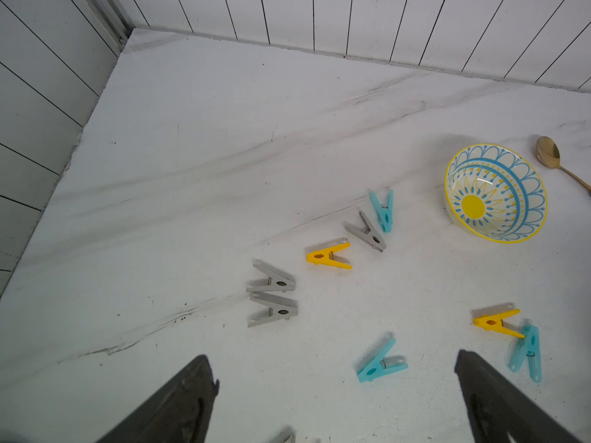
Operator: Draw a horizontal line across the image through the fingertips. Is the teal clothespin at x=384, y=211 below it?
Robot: No.
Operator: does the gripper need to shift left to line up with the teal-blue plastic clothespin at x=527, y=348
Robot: No.
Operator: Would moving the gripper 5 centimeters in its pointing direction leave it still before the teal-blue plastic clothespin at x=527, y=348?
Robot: Yes.
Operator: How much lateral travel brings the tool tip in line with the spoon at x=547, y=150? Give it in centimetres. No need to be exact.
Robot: 32 centimeters to the right, roughly.
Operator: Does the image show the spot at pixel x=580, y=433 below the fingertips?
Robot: Yes.
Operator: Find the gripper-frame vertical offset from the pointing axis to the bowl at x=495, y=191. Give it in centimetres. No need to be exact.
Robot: The TCP, moving up or down in the gripper's frame to center on the bowl at x=495, y=191, needs to go 3 centimeters down.
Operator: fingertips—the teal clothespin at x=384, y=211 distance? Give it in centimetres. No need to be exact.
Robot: The teal clothespin at x=384, y=211 is 25 centimeters away.
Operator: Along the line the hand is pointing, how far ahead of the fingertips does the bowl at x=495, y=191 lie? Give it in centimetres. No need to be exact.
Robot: 25 centimeters or so.
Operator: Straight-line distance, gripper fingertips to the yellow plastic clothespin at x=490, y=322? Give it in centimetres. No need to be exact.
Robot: The gap is 28 centimeters.
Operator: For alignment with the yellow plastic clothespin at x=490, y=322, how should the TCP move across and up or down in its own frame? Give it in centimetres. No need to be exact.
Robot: In the gripper's frame, pointing the fingers straight at the yellow plastic clothespin at x=490, y=322 calls for a shift of 19 centimeters to the right and 14 centimeters down.
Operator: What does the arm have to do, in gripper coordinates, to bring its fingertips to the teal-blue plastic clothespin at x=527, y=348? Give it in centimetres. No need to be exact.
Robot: You'd move 23 centimeters to the right, 16 centimeters down and 13 centimeters forward.
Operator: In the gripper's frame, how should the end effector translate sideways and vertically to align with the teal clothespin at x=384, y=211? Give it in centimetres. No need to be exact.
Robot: The in-plane displacement from the gripper axis to the teal clothespin at x=384, y=211 amounts to 7 centimeters to the right and 5 centimeters down.
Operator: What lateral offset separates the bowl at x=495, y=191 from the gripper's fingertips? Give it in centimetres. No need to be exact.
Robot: Roughly 22 centimeters to the right.
